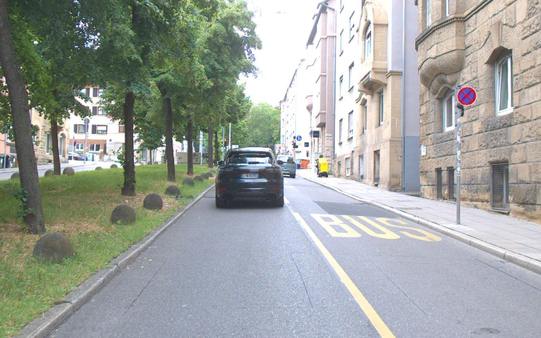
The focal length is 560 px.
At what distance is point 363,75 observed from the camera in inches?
1168

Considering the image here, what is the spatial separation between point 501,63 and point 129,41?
10028 millimetres

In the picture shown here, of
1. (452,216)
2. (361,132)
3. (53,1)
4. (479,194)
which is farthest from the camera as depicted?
(361,132)

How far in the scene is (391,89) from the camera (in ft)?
87.7

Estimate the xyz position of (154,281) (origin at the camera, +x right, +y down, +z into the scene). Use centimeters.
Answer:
(-144, 133, 694)

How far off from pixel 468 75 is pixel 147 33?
9547 millimetres

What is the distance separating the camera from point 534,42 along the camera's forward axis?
42.3 feet

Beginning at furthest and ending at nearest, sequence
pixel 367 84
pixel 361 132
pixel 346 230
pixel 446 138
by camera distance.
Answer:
pixel 361 132
pixel 367 84
pixel 446 138
pixel 346 230

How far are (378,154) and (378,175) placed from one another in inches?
42.0

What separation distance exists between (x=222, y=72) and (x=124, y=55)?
9588 mm

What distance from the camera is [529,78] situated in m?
13.1

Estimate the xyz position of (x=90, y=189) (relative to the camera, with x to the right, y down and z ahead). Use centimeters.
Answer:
(-521, 58, 1614)

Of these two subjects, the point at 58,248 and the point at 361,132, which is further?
the point at 361,132

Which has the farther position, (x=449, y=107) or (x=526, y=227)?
(x=449, y=107)

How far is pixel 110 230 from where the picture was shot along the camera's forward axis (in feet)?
32.2

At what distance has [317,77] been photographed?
2086 inches

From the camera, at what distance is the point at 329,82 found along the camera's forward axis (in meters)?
49.1

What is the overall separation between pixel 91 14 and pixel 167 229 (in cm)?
501

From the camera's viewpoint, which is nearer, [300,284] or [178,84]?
[300,284]

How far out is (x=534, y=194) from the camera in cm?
1285

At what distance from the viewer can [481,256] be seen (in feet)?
29.9

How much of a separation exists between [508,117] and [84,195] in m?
11.2

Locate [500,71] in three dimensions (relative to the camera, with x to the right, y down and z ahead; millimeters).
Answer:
(6422, -2592, 15507)
